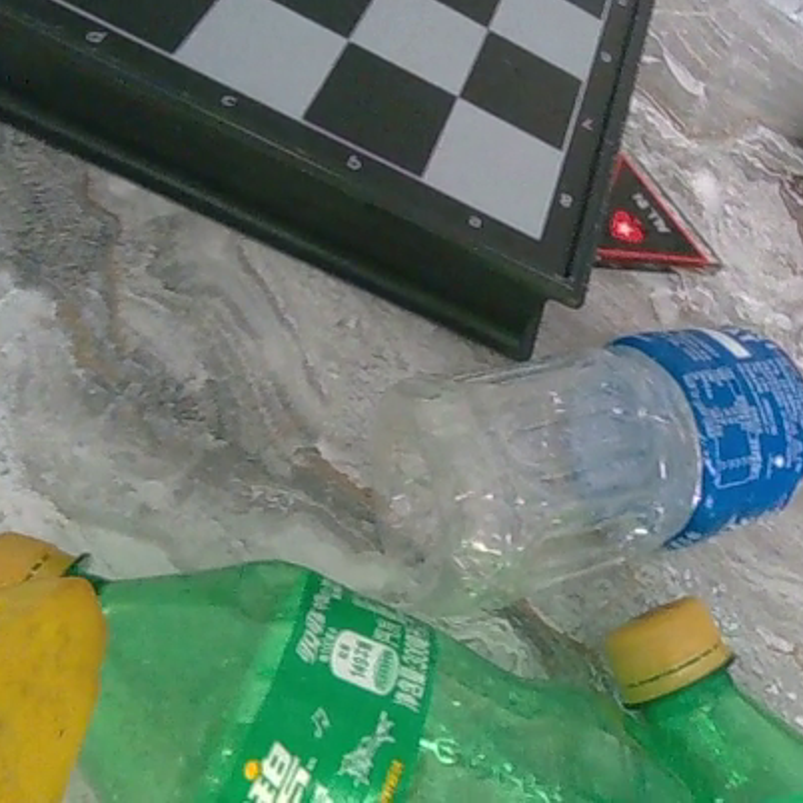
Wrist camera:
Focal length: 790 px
To pass between the yellow cap @ (x=662, y=652) and the blue-labelled bottle @ (x=524, y=478) without going around either, which side of the yellow cap @ (x=662, y=652) should the fingers skim past, right or left? Answer in JSON.
Answer: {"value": "left"}
Putting the blue-labelled bottle @ (x=524, y=478) and the yellow cap @ (x=662, y=652) in a lunchbox without changing their sideways order in the image, on which side does the yellow cap @ (x=662, y=652) end up: left or right? Answer in JSON.
Answer: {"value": "right"}
In a right-to-left scan of the image, is the green bottle @ (x=730, y=748) met before or after the midpoint? Answer in JSON.
Answer: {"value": "before"}
With 12 o'clock as straight ahead, which is closer to the direction of the blue label @ (x=746, y=392) for a viewer in front of the camera looking back at it: 3 o'clock or 9 o'clock? Answer in JSON.
Answer: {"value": "9 o'clock"}
If I pad the canvas so the blue label @ (x=746, y=392) ends up centred, which side needs no padding, left or right? Answer in JSON.
Answer: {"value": "left"}
To find the green bottle @ (x=730, y=748) in a copy of this photo rotated 180 degrees, should you look on the right or left? Answer in JSON.
Answer: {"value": "left"}
